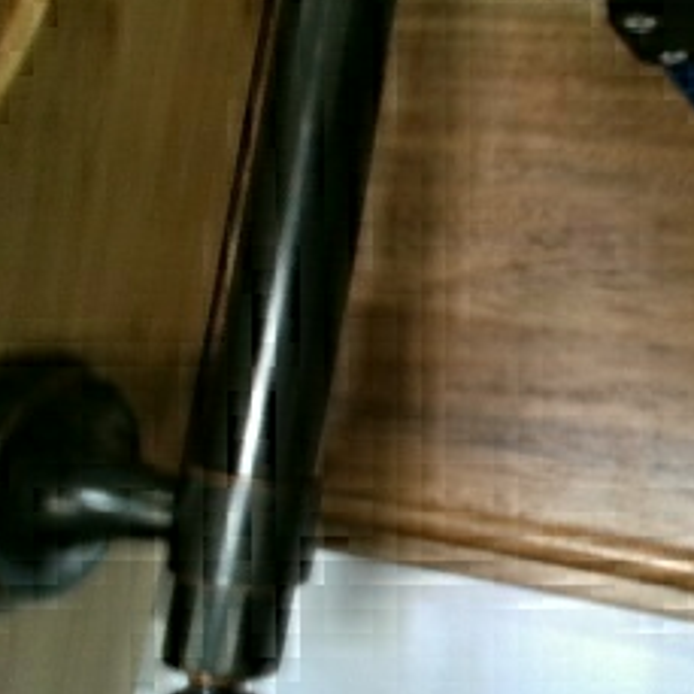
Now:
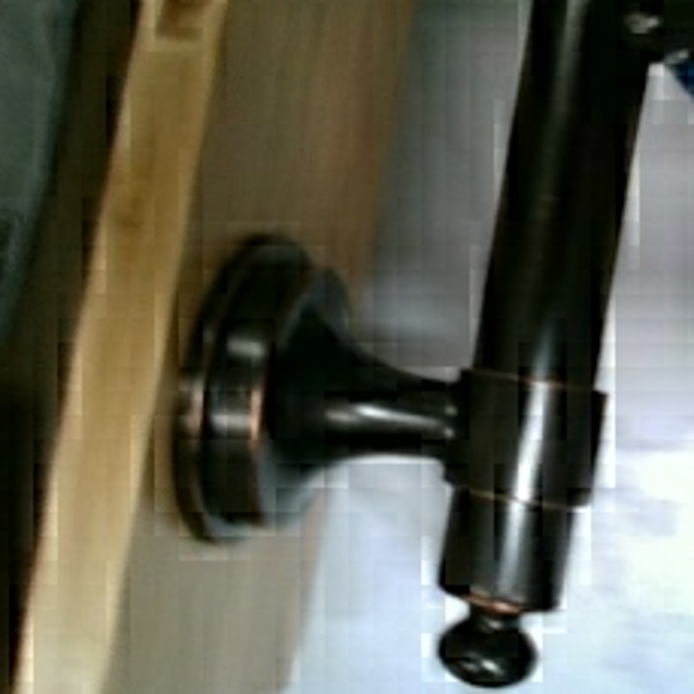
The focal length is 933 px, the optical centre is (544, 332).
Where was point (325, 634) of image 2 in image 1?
out of view
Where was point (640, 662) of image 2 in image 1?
out of view
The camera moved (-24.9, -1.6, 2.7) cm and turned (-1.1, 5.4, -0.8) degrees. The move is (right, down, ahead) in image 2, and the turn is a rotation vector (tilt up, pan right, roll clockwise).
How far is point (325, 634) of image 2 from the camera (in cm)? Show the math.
Same point in image 1: out of view, so can't triangulate
Depth ≈ 23.3 cm
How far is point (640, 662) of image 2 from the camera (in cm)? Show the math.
Same point in image 1: out of view, so can't triangulate
Depth ≈ 23.1 cm
